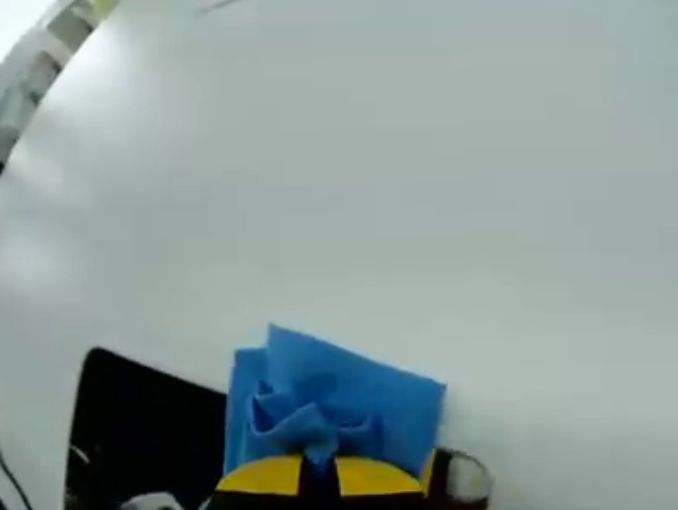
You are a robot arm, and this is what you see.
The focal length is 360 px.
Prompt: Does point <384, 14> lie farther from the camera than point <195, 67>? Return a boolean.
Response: False

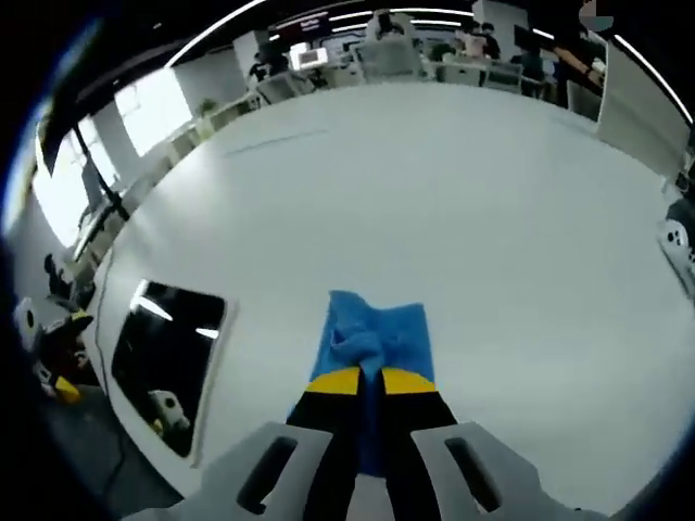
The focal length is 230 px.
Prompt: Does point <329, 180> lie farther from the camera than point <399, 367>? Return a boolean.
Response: True

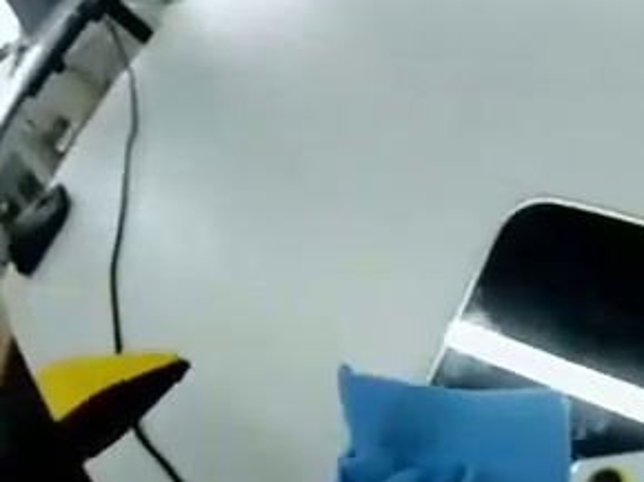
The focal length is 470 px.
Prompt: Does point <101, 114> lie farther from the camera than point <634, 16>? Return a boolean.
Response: True

